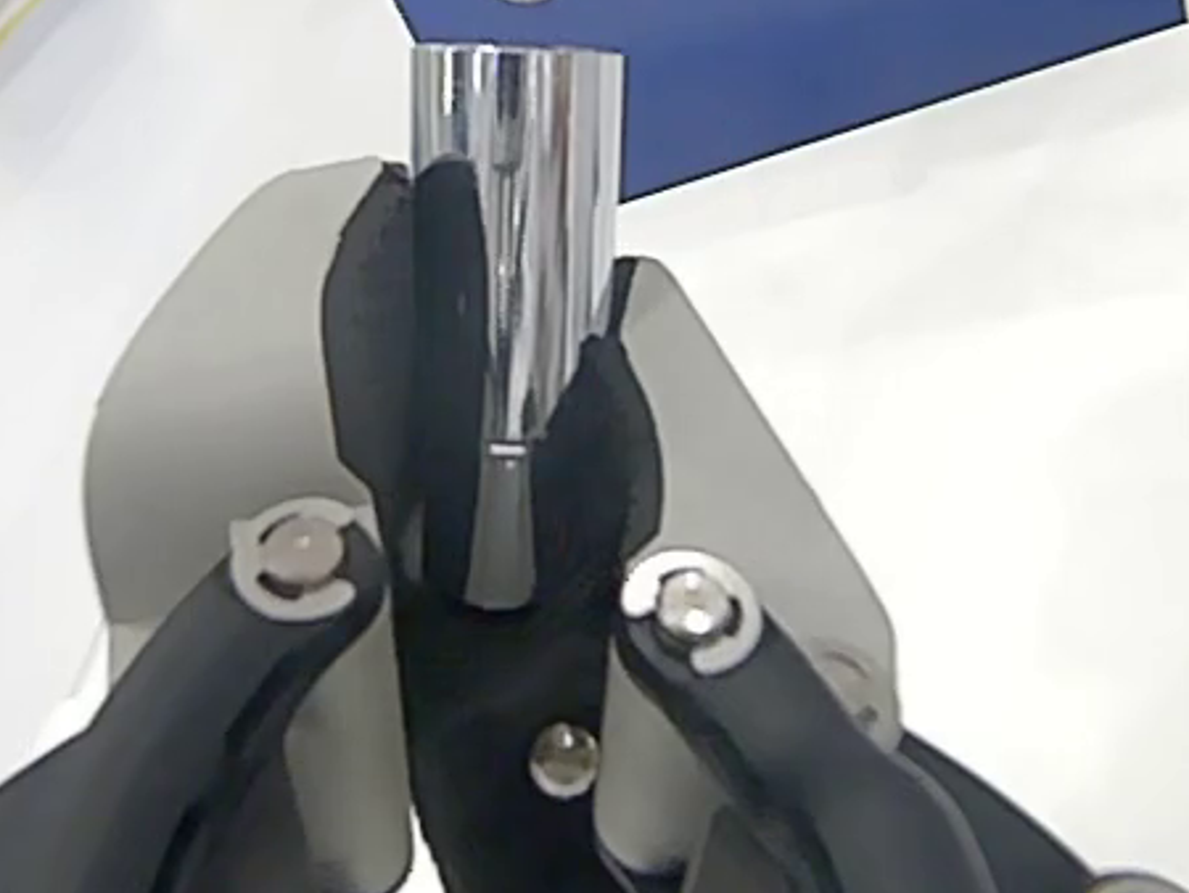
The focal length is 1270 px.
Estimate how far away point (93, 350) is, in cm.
224.8
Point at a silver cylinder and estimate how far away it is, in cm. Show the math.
Location: (513, 125)
Edges: (517, 48), (517, 603)
Size in pixels = 603 − 48 = 555 px
Real size ≈ 5.0 cm
Depth = focal length × real size ÷ size in pixels = 1270 × 5.0 ÷ 555 = 11.4 cm
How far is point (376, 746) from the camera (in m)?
0.09
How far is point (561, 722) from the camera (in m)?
0.11
